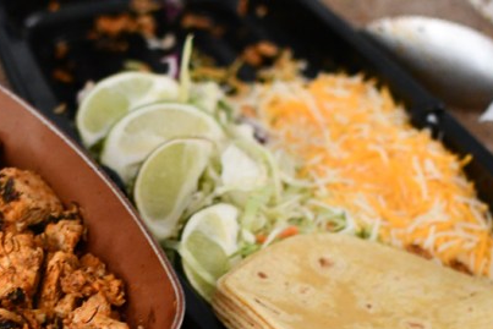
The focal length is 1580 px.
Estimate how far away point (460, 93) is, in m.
0.706
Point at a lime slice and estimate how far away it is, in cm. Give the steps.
Position in the image: (154, 133)
Edge pixels: (102, 153), (209, 114)
Size in pixels = sqrt((209 - 102)^2 + (153 - 114)^2) = 114 px
Real size ≈ 4.4 cm
Distance = focal length * real size / size in pixels = 1580 * 4.4 / 114 = 61.0 cm
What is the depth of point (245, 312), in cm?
52.1
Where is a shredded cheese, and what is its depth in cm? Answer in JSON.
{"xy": [382, 169], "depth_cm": 61.9}
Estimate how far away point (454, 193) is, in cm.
59.9
